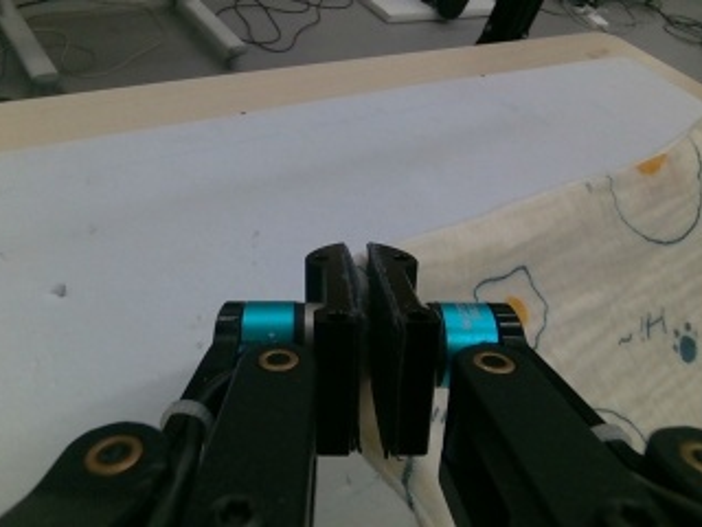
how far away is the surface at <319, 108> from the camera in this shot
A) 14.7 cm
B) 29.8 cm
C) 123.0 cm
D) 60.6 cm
B
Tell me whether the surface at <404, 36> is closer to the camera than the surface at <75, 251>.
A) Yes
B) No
B
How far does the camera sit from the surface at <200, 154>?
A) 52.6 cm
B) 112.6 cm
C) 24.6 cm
C
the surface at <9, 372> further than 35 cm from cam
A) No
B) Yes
A
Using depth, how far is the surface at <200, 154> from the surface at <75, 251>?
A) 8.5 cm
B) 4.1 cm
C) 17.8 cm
A
